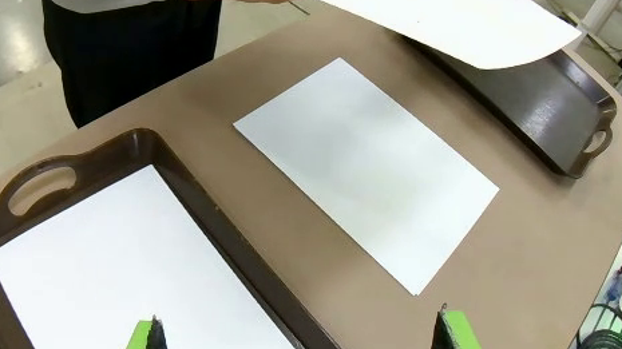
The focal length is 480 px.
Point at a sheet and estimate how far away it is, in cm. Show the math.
Location: (385, 178)
Edge pixels: (292, 87), (458, 244)
Apparent size = √((458 − 292)² + (244 − 87)²) = 228 px
Physical size ≈ 29.7 cm
Depth = focal length × physical size / apparent size = 480 × 29.7 / 228 = 62.5 cm
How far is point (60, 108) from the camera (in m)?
1.617
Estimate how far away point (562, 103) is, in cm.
73.9
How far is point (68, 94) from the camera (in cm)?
86.0
